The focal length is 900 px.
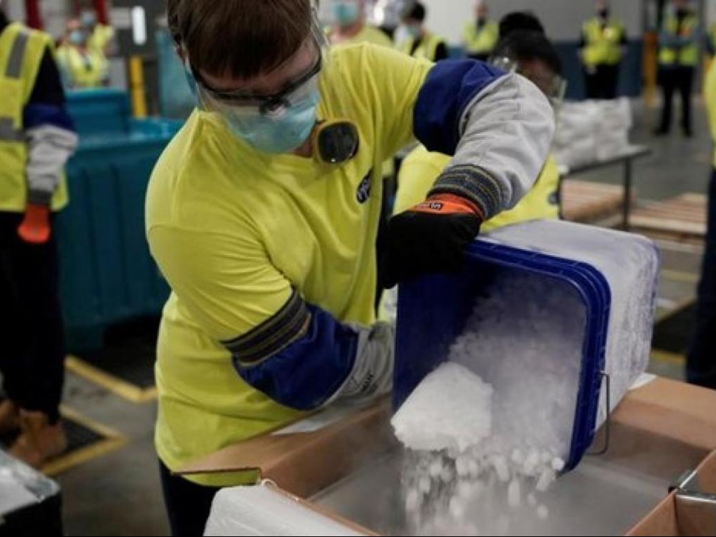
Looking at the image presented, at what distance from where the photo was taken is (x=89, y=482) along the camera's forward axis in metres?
2.96

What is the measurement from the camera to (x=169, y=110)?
3133mm

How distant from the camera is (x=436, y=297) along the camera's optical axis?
111cm

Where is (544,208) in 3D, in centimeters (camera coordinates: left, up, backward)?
(-40, 13, -191)

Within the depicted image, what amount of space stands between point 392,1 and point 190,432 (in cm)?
721

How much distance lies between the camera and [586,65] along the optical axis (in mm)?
11669

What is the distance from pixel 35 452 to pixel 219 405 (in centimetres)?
203

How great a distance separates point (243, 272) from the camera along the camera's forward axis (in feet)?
3.69

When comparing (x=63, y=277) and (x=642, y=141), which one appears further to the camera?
(x=642, y=141)

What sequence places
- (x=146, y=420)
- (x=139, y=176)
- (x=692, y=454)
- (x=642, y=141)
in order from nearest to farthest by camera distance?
(x=692, y=454)
(x=146, y=420)
(x=139, y=176)
(x=642, y=141)

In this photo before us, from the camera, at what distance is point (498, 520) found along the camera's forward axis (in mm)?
867

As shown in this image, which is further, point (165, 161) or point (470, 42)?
point (470, 42)

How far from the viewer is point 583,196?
5.81 metres

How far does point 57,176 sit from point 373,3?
23.4 ft

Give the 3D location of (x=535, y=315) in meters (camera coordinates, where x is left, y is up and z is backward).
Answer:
(-0.20, -0.05, -1.03)

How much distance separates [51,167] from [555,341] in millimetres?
2174

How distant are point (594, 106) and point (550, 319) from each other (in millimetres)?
4453

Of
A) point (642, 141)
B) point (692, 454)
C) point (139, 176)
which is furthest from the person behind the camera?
point (642, 141)

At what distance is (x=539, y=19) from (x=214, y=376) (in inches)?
67.2

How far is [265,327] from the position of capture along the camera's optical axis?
113cm

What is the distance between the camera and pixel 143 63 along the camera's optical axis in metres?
6.70

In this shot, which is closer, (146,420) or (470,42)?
(146,420)

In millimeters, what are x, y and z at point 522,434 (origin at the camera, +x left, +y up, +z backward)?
(-177, -178, -967)
